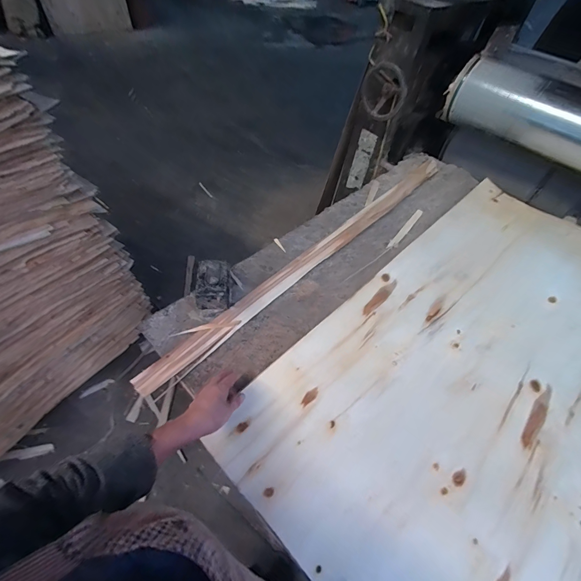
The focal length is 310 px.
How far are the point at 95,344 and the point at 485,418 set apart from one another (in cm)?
129.4

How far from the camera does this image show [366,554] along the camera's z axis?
47.0 cm

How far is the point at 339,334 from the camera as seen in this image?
699mm

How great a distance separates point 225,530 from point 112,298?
922 mm

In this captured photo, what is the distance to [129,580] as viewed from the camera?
0.756 feet

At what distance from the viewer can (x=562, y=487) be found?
0.550 metres

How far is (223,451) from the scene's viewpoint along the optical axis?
1.770ft

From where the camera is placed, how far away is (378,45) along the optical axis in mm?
979

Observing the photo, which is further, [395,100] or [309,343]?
[395,100]

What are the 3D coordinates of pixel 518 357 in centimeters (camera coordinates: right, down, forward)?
(51.1, 15.1, 69.4)

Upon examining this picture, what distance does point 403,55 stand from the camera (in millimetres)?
944

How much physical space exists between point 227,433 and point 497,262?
81.7 centimetres

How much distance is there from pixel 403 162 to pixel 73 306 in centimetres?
127.9

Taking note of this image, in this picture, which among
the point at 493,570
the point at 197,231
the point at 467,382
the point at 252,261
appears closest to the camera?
the point at 493,570

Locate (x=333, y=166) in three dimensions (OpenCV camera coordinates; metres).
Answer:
(0.193, -0.559, 1.397)

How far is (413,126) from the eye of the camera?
3.948 ft

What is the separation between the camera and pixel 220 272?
0.708m

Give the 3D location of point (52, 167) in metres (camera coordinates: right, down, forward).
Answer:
(-0.627, -0.324, 0.817)

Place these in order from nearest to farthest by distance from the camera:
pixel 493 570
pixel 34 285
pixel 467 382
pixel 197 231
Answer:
pixel 493 570
pixel 467 382
pixel 34 285
pixel 197 231

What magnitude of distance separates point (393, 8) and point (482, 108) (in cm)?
41.7

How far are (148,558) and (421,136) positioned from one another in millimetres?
1537

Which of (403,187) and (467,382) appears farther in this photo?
(403,187)

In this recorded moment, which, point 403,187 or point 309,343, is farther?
point 403,187
